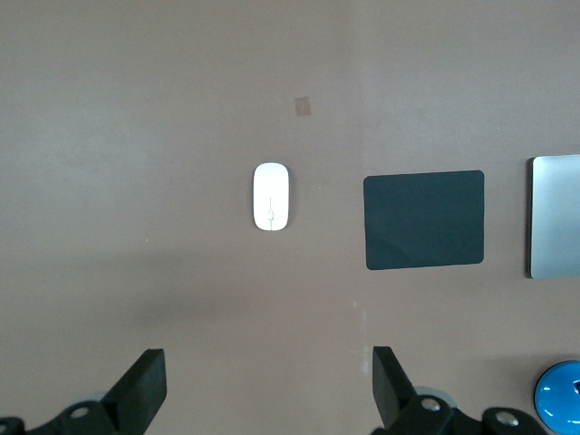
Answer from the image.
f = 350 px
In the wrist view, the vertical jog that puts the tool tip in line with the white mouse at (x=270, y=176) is 10 cm up.
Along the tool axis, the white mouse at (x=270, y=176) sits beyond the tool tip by 43 cm.
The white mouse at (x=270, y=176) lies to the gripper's left.
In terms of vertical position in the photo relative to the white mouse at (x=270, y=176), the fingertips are further down.
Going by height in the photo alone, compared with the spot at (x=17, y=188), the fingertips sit lower.
